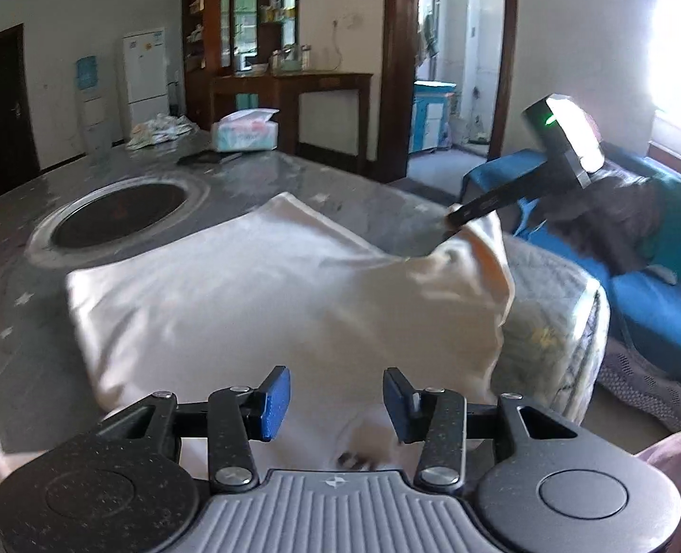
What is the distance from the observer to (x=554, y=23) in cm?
114.0

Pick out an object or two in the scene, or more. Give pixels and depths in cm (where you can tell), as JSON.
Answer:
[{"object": "round inset burner", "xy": [120, 216], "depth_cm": 44.9}, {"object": "blue sofa", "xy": [657, 306]}, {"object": "white garment", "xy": [249, 298], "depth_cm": 28.9}]

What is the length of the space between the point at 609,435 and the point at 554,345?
95.2 centimetres

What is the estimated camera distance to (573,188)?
273mm

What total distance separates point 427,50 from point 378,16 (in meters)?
1.564

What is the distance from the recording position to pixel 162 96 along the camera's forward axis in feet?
10.741

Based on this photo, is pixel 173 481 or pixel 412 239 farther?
pixel 412 239

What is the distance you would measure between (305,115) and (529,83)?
1.760 meters

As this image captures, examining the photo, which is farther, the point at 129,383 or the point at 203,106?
the point at 203,106

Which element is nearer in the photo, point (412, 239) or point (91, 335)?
point (91, 335)

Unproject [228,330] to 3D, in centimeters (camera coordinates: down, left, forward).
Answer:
(4.1, 8.5, 25.5)

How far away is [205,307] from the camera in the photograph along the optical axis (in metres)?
0.276

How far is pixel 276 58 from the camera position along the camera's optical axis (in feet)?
6.558

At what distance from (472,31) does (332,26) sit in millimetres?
2068

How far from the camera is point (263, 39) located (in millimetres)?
2654

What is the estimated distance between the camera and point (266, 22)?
8.316ft

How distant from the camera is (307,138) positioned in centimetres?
272.1

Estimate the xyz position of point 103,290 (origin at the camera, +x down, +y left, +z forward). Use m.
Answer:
(0.011, 0.228, 0.285)
